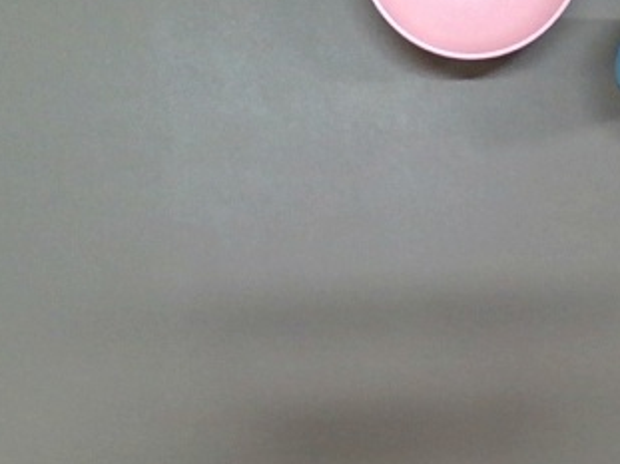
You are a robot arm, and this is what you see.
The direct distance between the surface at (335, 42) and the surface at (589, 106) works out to 173 mm.
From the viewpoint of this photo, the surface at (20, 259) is 543 mm away.
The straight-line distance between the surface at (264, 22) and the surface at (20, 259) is 229 mm.
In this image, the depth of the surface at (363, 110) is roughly 521 mm.
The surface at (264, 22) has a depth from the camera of 522 mm.
